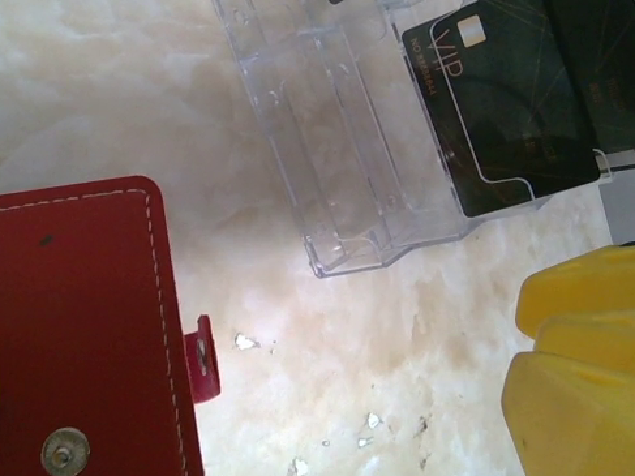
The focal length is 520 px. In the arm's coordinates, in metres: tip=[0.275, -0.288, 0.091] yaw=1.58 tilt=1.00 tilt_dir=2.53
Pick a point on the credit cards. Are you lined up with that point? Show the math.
Credit cards: pixel (515, 91)
Where the gripper would land, going straight down: (191, 370)
Gap right in the picture ≈ 0.127 m
Gap up in the picture ≈ 0.099 m
Picture right, in the arm's axes = (cos(yaw), sin(yaw)) = (cos(1.58), sin(1.58)) = (-0.009, 1.000)
Picture up, in the arm's axes = (-sin(yaw), cos(yaw)) = (-1.000, -0.009)
Move = gap right × picture right + gap up × picture up = 0.127 × (-0.009, 1.000) + 0.099 × (-1.000, -0.009) = (-0.100, 0.126) m
Goal = tip + move = (0.275, -0.288) + (-0.100, 0.126) = (0.175, -0.162) m
Length of the move = √((-0.100)² + 0.126²) = 0.161 m
Lined up (within 0.02 m)? 0.161 ≥ 0.02, so no
